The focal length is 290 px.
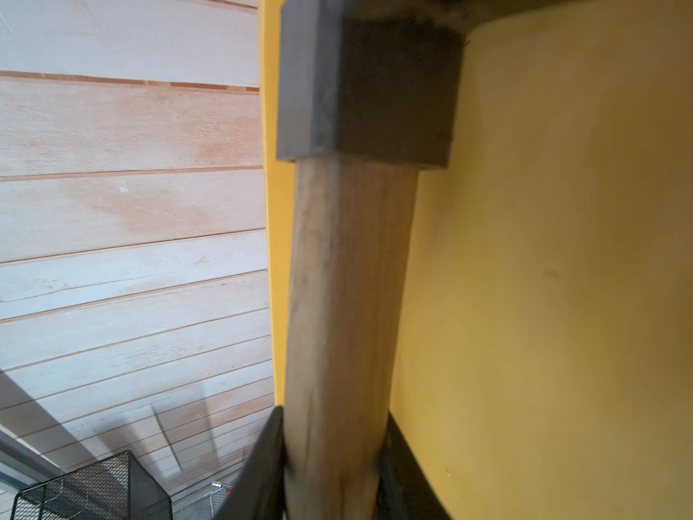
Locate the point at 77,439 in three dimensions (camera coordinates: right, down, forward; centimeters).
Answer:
(-42.2, 26.3, 43.6)

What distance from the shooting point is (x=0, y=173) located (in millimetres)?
199

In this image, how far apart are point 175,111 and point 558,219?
0.262m

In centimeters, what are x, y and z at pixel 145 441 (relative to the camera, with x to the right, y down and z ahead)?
(-37.7, 31.6, 52.6)

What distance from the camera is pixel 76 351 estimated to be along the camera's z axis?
0.330 m

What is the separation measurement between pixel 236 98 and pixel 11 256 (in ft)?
0.771

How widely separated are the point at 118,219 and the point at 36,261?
8.1cm

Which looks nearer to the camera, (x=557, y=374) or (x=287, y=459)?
(x=287, y=459)

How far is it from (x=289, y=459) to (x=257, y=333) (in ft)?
1.374

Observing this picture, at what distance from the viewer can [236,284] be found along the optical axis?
0.373 m

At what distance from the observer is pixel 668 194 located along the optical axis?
0.080 meters

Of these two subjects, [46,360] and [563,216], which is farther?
[46,360]

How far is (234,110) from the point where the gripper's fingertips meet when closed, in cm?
24.3

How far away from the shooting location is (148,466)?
1.948ft

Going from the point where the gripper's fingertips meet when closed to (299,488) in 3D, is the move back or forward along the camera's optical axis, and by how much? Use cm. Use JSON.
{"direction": "back", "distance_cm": 3.0}

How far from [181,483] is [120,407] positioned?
449 mm

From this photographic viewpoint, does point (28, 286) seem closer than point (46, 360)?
Yes

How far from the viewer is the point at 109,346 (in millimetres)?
348

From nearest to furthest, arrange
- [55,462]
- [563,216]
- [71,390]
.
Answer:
[563,216]
[71,390]
[55,462]

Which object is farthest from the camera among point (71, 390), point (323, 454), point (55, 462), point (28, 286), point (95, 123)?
point (55, 462)

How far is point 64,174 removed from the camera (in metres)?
0.218

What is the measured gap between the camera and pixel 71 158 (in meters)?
0.214

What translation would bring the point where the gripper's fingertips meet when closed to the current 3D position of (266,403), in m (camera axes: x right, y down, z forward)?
(-0.177, 0.249, 0.548)

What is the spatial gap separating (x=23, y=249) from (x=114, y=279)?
7.2 cm

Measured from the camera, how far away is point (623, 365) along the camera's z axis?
0.095 m

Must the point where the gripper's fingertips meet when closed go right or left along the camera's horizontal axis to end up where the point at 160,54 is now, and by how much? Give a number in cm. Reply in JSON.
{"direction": "left", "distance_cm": 12.9}

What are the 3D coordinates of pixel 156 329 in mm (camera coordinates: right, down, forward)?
(-246, 83, 363)
